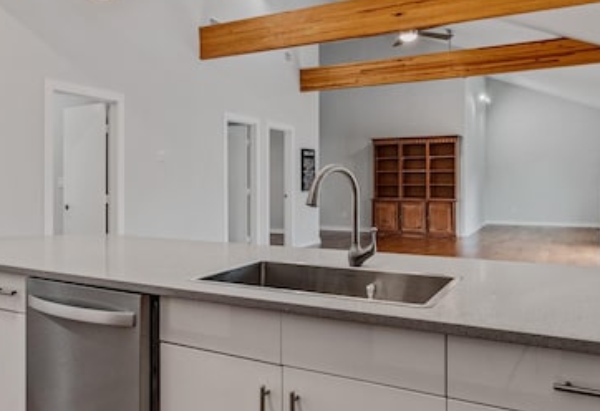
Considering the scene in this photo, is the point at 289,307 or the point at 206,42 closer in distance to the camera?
the point at 289,307

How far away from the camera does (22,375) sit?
2.03 meters

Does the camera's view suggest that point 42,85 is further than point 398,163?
No

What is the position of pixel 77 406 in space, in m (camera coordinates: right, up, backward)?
(-0.76, -0.68, -1.84)

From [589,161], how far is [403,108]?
4.34 metres

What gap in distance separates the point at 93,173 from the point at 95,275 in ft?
11.8

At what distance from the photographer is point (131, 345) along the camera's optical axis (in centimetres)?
170

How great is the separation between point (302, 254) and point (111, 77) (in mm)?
3453

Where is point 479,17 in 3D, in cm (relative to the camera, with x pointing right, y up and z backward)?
(150, 158, -441)

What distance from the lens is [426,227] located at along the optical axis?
10.9m

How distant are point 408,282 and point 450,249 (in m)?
7.13

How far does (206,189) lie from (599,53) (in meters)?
4.64

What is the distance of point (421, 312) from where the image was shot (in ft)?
4.36

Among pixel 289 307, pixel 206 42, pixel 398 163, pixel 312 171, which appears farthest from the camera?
pixel 398 163

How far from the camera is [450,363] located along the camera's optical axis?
1.29 meters

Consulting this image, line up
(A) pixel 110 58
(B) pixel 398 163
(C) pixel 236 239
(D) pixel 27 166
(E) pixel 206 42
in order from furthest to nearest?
(B) pixel 398 163 → (C) pixel 236 239 → (E) pixel 206 42 → (A) pixel 110 58 → (D) pixel 27 166

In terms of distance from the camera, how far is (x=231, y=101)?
6924 millimetres

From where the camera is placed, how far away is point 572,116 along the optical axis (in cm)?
1191

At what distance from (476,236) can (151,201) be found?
7.30m

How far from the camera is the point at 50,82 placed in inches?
168

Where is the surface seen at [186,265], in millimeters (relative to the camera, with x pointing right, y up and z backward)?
(-426, -224, -2016)

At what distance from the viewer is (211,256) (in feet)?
7.41

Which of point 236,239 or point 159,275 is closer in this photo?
point 159,275
